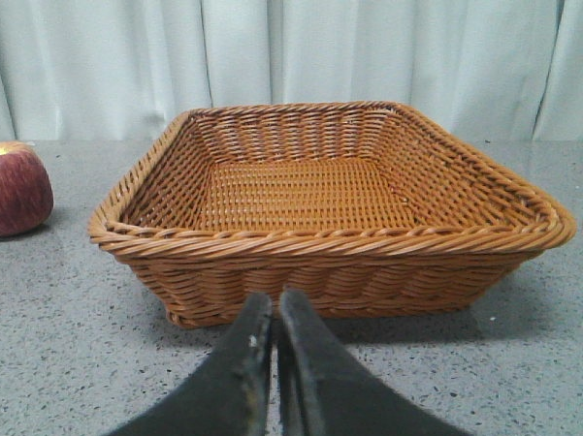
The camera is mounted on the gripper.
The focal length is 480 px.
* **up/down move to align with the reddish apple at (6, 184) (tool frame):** Down 3.2 cm.
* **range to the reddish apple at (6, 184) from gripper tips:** 30.9 cm.
